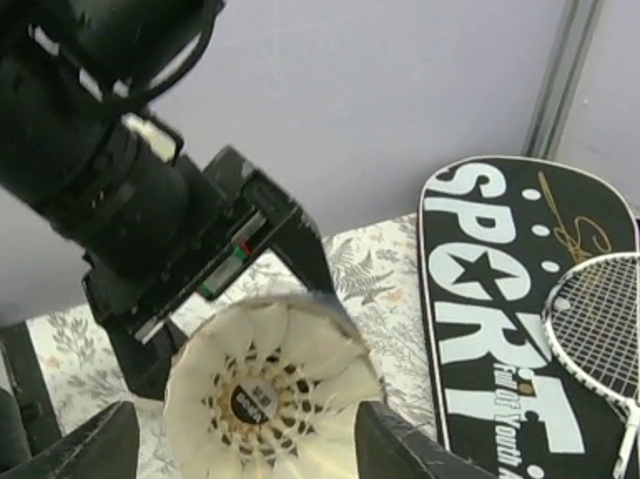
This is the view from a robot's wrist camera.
the white shuttlecock lateral offset from jaws: right: 8 millimeters
remaining gripper advance to the white shuttlecock: 37 millimeters
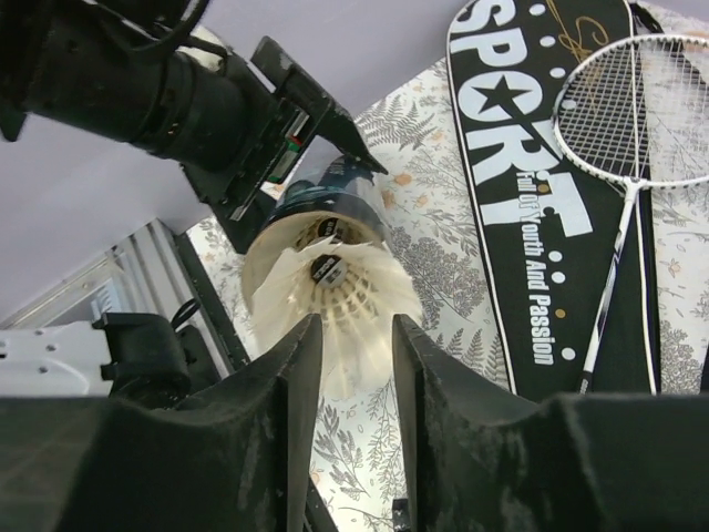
remaining gripper advance to the white shuttlecock: 37 millimeters
